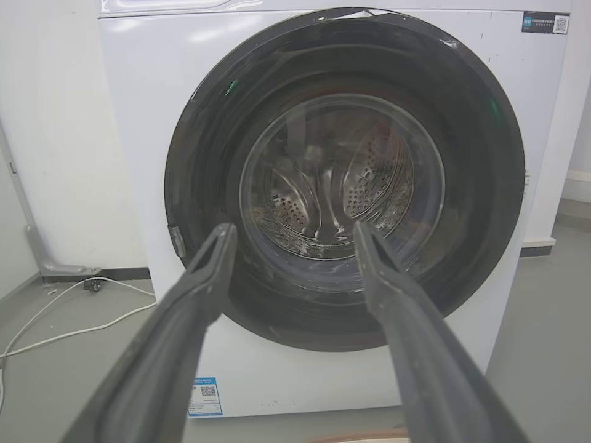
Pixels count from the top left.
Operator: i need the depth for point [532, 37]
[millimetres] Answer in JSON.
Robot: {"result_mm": 369}
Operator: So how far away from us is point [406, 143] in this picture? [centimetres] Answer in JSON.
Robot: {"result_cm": 44.2}
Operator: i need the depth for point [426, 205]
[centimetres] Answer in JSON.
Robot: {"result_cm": 48.1}
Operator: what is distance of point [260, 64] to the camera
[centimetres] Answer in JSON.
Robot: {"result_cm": 34.9}
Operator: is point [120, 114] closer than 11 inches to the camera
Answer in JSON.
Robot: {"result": false}
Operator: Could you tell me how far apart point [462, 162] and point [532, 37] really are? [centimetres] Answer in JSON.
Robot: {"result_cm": 18.1}
